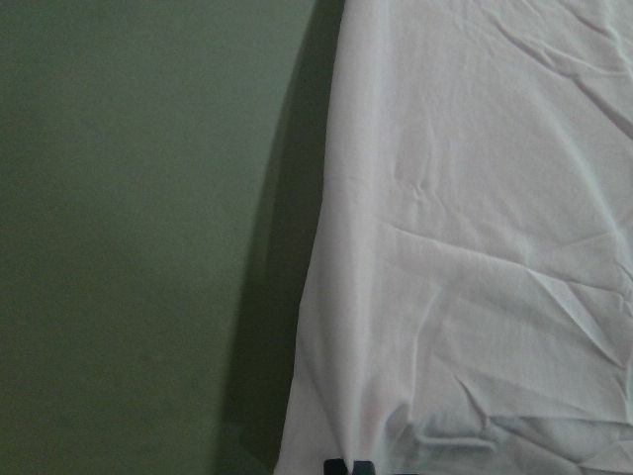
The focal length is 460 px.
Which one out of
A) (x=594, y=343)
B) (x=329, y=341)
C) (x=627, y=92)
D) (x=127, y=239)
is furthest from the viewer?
(x=627, y=92)

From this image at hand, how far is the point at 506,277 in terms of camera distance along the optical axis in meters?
0.228

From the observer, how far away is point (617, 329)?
0.812ft

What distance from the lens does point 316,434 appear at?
0.156 m

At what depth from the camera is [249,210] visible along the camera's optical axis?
0.196 metres

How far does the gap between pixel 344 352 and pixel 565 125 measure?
0.189 meters

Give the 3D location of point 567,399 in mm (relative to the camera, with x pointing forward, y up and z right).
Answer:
(232, -80, 126)

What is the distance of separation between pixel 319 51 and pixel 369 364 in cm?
14.4

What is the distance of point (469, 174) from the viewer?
22.9cm

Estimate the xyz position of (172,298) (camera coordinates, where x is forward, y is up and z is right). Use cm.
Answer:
(18.3, -2.3, -5.7)

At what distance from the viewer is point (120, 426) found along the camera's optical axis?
6.79 inches

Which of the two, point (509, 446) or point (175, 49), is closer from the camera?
point (175, 49)

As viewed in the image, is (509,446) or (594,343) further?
(594,343)

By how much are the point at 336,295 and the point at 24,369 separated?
0.380 ft

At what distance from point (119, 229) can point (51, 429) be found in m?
0.077

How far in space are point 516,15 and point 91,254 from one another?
0.803ft

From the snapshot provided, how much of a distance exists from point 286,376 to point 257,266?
0.156 ft

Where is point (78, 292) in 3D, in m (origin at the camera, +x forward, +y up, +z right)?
(0.173, -0.020, -0.090)

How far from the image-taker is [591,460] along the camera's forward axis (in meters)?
0.232

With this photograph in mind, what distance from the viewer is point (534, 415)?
0.737ft

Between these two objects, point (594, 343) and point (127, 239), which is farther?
point (594, 343)

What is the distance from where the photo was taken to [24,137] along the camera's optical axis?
0.174 meters

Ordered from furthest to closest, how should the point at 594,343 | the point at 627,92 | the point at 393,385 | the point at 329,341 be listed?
the point at 627,92 → the point at 594,343 → the point at 393,385 → the point at 329,341
